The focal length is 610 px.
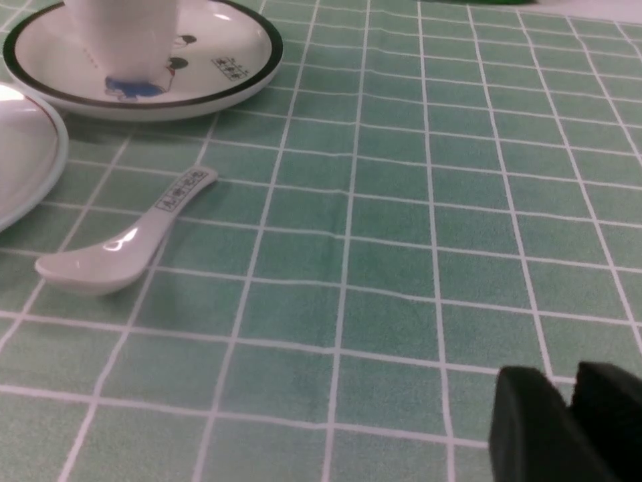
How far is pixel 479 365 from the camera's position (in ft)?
0.90

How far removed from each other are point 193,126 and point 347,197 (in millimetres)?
120

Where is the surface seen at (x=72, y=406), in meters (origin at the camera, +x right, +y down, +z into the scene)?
(-0.100, 0.067, 0.247)

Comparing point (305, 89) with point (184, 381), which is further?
point (305, 89)

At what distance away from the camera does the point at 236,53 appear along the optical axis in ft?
1.53

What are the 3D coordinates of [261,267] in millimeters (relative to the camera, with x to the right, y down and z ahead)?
(-31, 14, 313)

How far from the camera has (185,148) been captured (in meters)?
0.39

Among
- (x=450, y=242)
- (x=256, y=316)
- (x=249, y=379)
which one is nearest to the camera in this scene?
(x=249, y=379)

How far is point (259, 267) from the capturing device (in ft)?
1.02

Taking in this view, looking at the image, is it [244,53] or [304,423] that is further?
[244,53]

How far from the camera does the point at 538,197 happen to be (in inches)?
14.68

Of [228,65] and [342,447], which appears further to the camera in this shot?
[228,65]

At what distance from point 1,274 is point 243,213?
0.12m

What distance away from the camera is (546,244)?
0.34 metres

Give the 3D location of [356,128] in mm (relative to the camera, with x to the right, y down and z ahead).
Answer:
(25, -77, 417)

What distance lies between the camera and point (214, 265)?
0.31 m

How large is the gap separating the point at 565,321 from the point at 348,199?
0.451ft

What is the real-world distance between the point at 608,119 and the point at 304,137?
231mm

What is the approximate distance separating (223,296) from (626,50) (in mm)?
450

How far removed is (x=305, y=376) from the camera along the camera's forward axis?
26.4cm

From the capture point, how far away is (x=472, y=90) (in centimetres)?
46.9

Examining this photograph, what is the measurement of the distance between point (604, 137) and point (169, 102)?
30.0 centimetres

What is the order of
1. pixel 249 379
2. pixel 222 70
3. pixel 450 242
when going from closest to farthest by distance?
pixel 249 379, pixel 450 242, pixel 222 70
